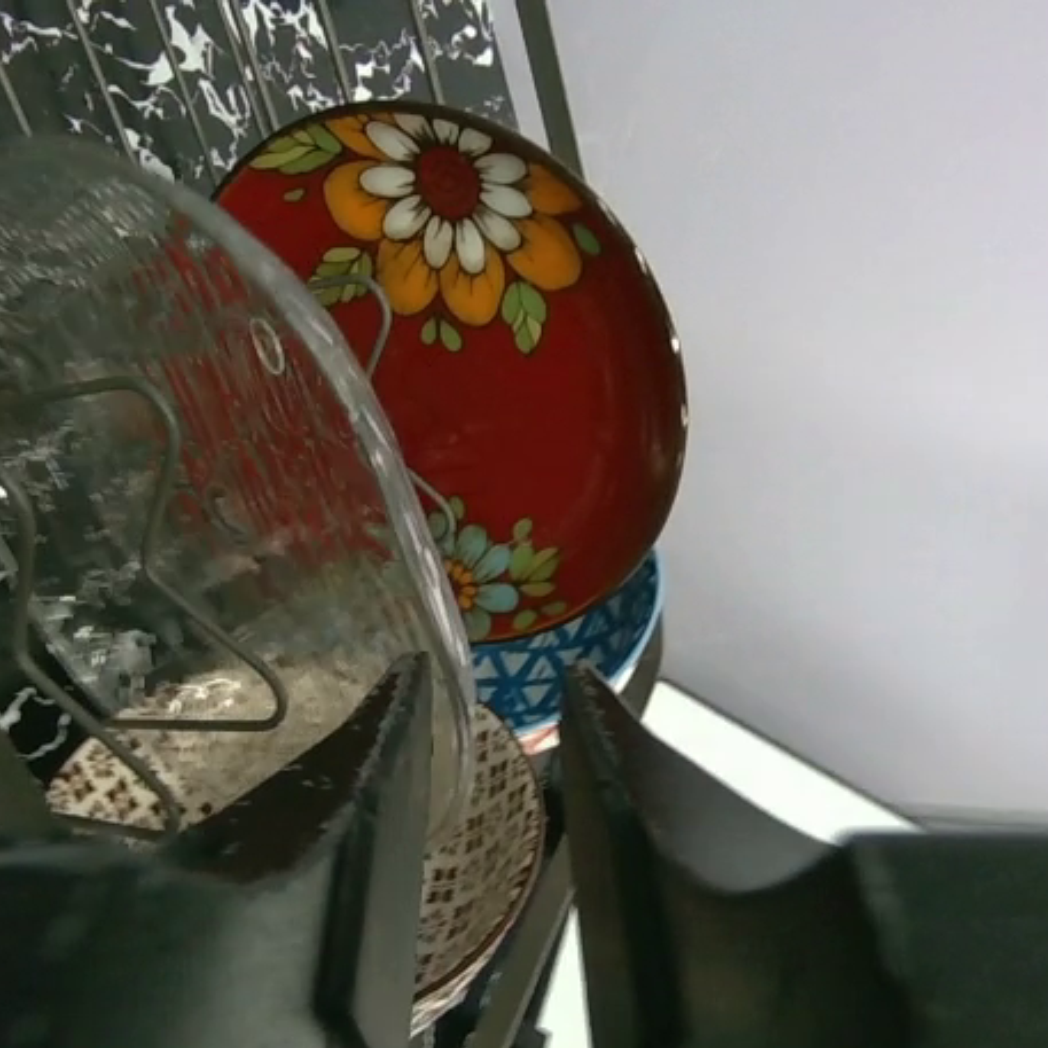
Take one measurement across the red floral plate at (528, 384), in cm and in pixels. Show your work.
Physical size ≈ 14.2 cm
Opposite edges: (358, 107), (629, 573)
Apparent size = √((629 - 358)² + (573 - 107)²) = 539 px
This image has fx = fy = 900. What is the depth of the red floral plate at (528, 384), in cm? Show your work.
Depth = focal length · physical size / apparent size = 900 · 14.2 / 539 = 23.7 cm
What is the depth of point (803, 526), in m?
0.627
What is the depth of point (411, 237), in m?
0.244
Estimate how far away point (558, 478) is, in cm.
26.2
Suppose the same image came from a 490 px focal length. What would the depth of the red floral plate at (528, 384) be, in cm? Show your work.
Depth = focal length · physical size / apparent size = 490 · 14.2 / 539 = 12.9 cm
